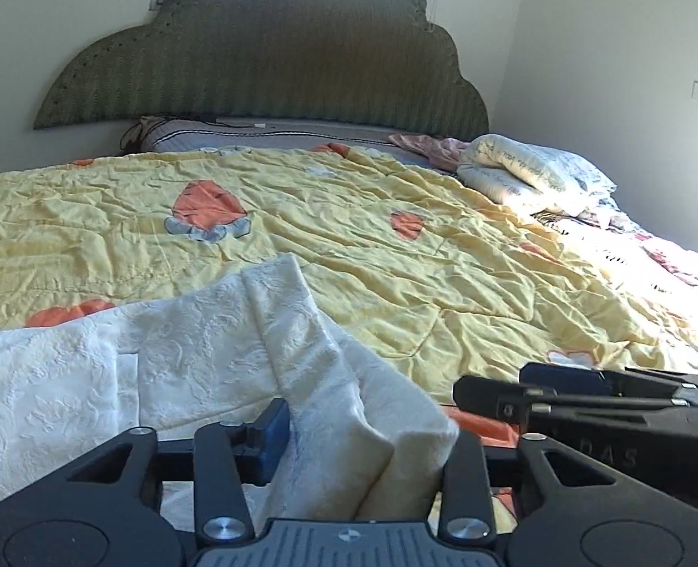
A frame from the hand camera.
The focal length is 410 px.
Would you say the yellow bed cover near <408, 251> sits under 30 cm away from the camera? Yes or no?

No

